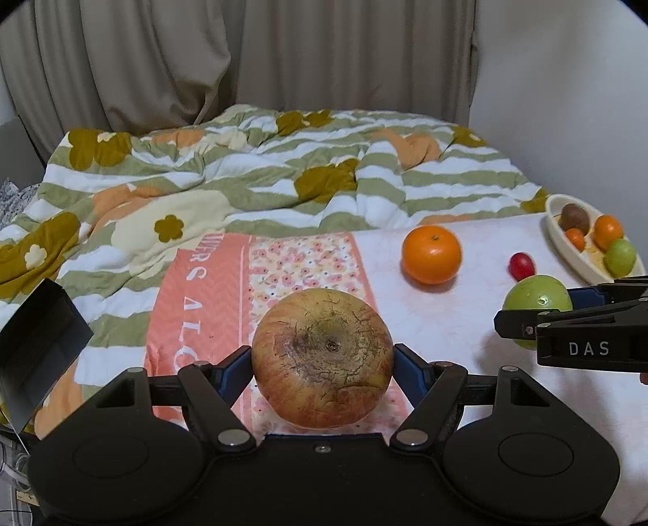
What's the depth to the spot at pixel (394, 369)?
13.3 cm
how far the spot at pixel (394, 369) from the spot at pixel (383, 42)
140.4 cm
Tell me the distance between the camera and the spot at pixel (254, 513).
4.0 cm
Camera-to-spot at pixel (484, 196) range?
67.0 cm
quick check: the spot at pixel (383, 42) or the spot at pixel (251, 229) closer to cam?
the spot at pixel (251, 229)
